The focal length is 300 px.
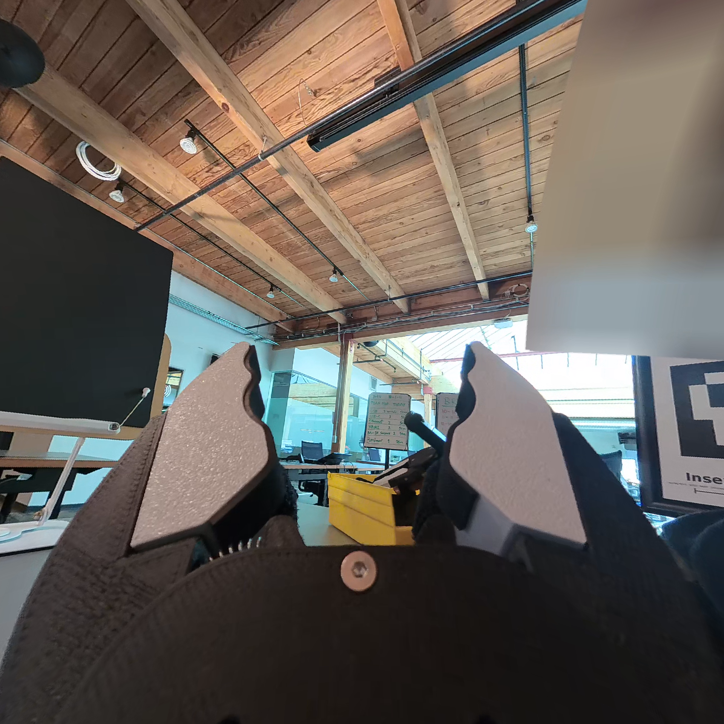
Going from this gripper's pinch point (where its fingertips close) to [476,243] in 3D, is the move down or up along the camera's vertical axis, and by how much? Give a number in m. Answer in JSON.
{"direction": "up", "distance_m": 1.449}

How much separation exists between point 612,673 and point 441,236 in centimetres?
407.0

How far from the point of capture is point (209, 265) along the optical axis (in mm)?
4657

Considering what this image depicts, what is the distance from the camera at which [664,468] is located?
18.18 inches

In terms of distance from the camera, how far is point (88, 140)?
2470mm

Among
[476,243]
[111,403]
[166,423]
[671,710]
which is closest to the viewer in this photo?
[671,710]

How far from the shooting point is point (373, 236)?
376.0 centimetres

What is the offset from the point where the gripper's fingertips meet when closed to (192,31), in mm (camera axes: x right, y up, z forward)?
(-1091, 2112, 1808)

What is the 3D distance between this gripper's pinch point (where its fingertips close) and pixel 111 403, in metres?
0.564

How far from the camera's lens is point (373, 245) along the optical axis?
3922mm

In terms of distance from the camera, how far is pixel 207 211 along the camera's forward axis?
3315 mm

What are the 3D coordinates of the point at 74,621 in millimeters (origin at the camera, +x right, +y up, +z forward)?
(-45, -40, 47)

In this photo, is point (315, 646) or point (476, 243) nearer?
point (315, 646)

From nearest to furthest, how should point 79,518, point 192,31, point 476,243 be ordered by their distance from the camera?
point 79,518
point 192,31
point 476,243

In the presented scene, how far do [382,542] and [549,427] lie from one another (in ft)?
1.483

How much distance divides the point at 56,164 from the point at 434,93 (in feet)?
12.377

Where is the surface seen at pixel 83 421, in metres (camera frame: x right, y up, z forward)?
(-0.424, -0.091, 0.462)

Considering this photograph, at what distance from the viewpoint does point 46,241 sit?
0.517 m

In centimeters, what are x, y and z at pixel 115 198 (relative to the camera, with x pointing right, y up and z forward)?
(-256.0, 170.0, 315.1)

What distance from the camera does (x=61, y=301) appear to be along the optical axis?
1.650ft

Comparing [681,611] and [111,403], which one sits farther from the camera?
[111,403]

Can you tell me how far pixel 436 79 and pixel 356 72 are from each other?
72.2 cm

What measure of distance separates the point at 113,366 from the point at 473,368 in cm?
63.9

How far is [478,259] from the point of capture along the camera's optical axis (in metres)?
3.717

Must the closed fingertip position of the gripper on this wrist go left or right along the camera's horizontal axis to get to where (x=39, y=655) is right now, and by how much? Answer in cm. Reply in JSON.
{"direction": "left", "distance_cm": 4.6}

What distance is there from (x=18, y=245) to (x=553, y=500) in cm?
75.2
